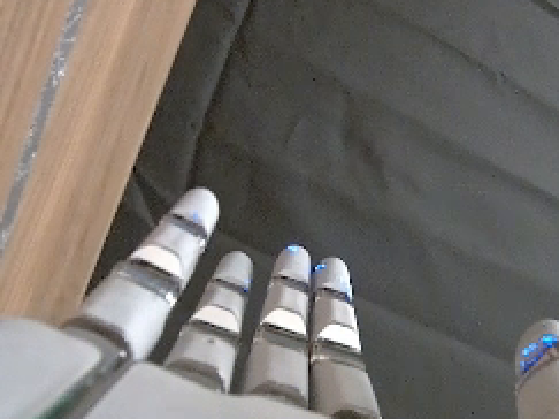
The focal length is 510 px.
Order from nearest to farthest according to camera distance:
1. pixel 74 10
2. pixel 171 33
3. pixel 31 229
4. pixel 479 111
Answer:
1. pixel 74 10
2. pixel 31 229
3. pixel 171 33
4. pixel 479 111

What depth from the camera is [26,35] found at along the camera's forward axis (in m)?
0.30

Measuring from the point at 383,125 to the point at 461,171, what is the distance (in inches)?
4.20

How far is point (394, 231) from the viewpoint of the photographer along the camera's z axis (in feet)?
1.99

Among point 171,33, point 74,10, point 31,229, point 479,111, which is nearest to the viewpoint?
point 74,10

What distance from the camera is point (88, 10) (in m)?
0.35

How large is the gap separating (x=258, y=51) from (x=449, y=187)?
0.846ft

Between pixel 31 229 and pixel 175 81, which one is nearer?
pixel 31 229

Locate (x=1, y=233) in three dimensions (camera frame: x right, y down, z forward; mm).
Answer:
(-173, 17, 361)

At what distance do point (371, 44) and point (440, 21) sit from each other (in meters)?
0.08

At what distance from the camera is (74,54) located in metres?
0.36

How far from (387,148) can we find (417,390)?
0.945ft

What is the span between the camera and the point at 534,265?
60.6 cm

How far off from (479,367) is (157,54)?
0.50 meters

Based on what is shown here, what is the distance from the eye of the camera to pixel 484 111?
586 mm

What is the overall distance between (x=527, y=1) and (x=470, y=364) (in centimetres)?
40.7

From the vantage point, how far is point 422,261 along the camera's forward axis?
0.61 metres

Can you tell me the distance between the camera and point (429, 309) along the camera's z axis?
618 millimetres

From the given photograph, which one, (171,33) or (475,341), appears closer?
(171,33)

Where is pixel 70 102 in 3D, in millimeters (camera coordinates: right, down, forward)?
(-135, -63, 381)

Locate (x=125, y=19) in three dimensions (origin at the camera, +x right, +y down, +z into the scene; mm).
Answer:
(-107, -125, 415)

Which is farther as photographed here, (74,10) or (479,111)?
(479,111)

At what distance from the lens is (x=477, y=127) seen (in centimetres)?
58.9
